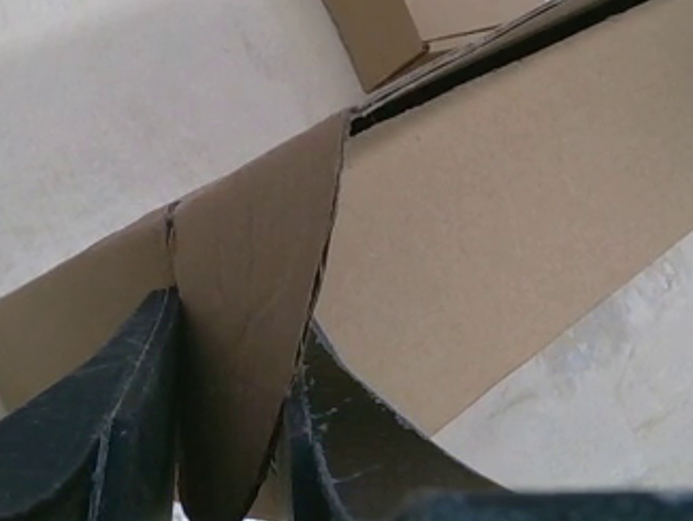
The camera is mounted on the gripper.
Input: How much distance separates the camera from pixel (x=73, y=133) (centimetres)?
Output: 32.8 cm or so.
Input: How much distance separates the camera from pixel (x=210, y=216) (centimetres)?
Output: 13.0 cm or so.
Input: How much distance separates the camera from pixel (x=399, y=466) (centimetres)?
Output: 8.0 cm or so.
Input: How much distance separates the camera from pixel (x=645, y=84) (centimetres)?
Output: 22.1 cm or so.
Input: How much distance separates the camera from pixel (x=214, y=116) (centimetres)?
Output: 36.5 cm or so.
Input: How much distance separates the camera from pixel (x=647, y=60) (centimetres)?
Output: 22.2 cm or so.
